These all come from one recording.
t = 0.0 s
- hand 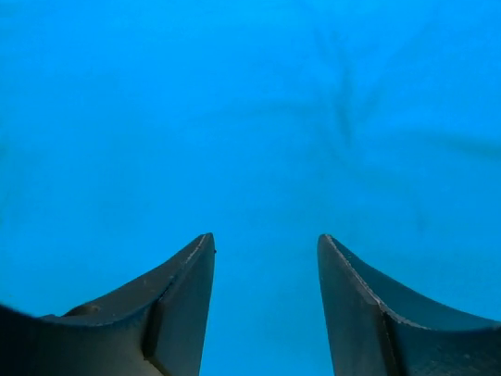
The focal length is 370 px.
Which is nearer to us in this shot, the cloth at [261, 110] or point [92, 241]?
cloth at [261, 110]
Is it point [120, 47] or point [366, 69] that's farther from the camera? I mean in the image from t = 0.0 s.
point [120, 47]
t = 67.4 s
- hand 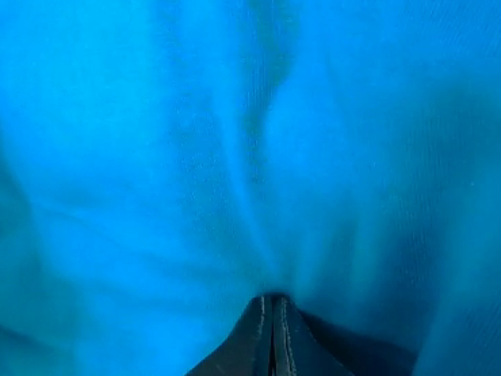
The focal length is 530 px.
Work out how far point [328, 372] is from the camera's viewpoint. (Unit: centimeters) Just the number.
8.8
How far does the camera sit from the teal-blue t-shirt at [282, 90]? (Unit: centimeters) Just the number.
12.5
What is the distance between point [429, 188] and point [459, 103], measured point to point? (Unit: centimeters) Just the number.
1.9
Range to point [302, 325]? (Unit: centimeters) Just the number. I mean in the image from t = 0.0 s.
27.8
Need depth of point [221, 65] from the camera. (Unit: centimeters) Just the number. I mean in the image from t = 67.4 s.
13.0
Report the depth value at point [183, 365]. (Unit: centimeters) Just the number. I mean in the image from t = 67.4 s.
16.2
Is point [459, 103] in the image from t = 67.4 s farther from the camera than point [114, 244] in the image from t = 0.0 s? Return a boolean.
false
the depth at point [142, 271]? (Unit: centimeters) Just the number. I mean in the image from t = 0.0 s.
33.2
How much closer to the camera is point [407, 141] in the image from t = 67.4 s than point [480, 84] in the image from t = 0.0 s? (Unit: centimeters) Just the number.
13.4
